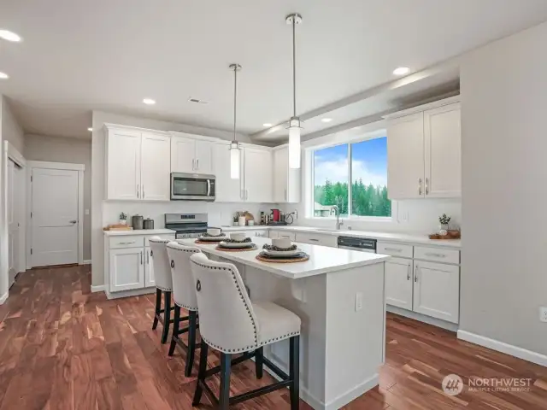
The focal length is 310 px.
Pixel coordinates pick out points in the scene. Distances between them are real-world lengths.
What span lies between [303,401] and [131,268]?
3.14 metres

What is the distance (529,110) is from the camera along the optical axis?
2459 millimetres

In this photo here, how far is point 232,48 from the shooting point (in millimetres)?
2746

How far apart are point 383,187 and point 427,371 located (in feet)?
8.67

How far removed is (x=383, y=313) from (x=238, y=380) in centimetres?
113

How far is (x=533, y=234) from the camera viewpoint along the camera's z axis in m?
2.42

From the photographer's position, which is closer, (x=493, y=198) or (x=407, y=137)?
(x=493, y=198)

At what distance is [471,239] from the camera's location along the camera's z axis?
2799 millimetres

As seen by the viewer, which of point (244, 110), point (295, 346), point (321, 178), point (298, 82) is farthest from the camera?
point (321, 178)

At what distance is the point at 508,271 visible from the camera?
2.55m

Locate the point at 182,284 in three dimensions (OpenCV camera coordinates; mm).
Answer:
(-667, 586, 2285)

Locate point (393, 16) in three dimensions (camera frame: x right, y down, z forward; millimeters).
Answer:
(881, -1383, 2287)

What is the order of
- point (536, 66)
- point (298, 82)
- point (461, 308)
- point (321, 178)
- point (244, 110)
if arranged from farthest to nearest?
point (321, 178)
point (244, 110)
point (298, 82)
point (461, 308)
point (536, 66)

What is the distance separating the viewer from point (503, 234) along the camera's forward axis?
2582 mm

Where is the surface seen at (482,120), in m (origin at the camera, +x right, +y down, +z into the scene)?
(1.83, -0.74, 2.73)

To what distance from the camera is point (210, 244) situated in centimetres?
279

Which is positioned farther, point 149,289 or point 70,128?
point 70,128

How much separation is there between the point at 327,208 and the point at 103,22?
3.99m

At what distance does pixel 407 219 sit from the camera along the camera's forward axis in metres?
4.04

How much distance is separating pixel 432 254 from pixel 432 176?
34.3 inches

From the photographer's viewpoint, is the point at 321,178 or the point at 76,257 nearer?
the point at 321,178

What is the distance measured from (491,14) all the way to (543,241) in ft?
5.67

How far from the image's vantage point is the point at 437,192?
3.38 metres
